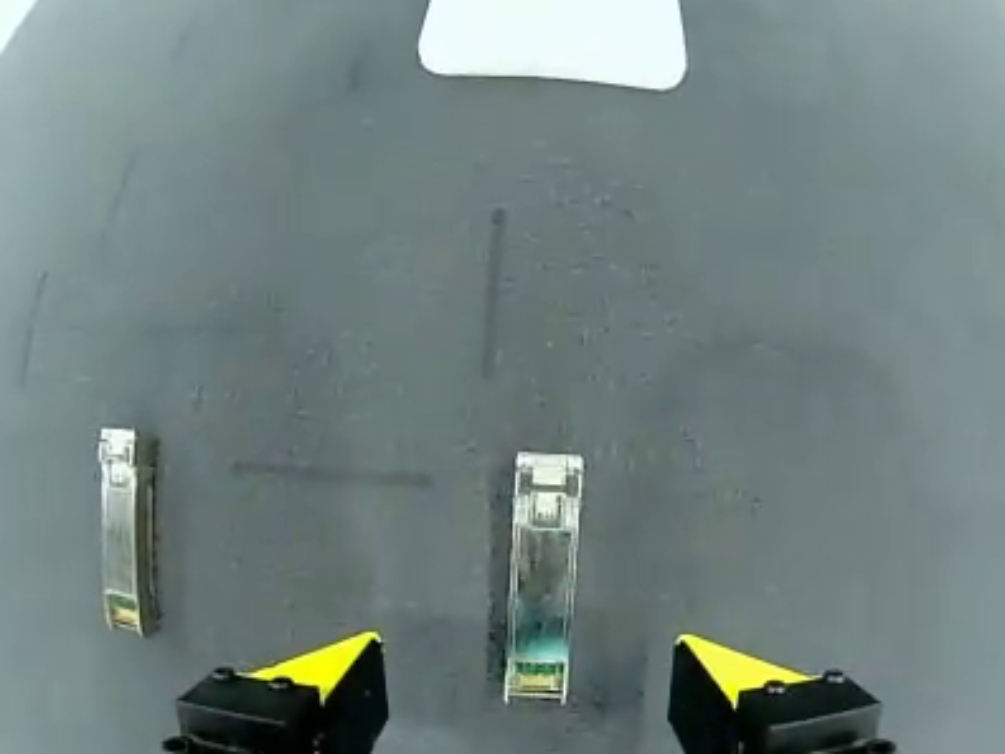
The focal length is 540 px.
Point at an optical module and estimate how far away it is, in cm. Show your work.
Pixel: (541, 564)
Endpoints: (507, 576), (576, 580)
Size in pixels = √((576 − 507)² + (580 − 576)²) = 69 px
Physical size ≈ 1.5 cm
Depth = focal length × physical size / size in pixels = 540 × 1.5 / 69 = 11.7 cm
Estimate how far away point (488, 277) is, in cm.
12.5
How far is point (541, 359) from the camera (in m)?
0.124
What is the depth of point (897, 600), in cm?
12.2
